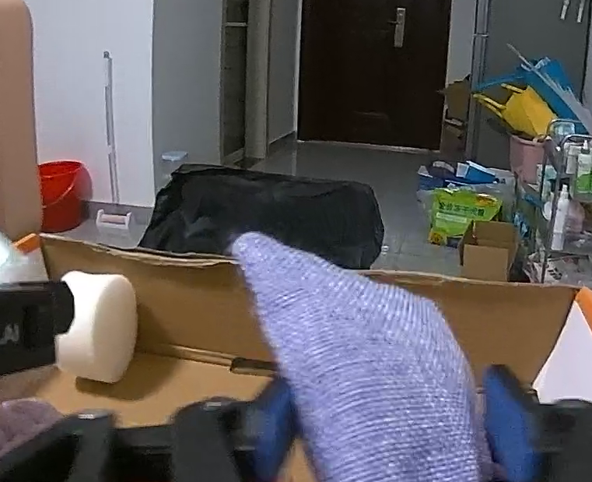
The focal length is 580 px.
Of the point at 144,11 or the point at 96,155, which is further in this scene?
the point at 96,155

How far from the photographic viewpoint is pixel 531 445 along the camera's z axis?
0.280 feet

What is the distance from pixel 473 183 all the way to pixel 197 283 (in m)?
2.475

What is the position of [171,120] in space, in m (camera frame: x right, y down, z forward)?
(-0.648, -0.607, 2.882)

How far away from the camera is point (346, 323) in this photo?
128mm

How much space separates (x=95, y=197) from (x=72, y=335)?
2.810 meters

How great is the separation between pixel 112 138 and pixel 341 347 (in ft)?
9.409

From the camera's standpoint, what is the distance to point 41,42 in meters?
2.709

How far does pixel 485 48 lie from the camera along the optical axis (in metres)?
2.577

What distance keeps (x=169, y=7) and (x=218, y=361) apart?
8.723 ft

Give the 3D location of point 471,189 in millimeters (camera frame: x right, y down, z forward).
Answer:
(766, -228, 2467)

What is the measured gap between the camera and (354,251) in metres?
1.095

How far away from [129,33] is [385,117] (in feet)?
8.407

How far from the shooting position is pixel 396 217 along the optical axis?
309.8 cm

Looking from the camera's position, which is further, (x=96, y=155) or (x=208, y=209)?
(x=96, y=155)

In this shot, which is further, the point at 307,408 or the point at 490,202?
the point at 490,202

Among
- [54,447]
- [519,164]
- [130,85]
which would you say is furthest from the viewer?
[130,85]

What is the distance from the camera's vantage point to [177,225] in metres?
1.228

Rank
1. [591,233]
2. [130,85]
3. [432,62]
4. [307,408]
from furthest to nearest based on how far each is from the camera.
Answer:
[432,62]
[130,85]
[591,233]
[307,408]

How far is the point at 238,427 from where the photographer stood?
0.322 ft

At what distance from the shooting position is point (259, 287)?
0.471ft

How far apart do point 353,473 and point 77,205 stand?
298.1cm

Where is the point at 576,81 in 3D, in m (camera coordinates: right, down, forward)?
(1.329, -0.781, 2.481)
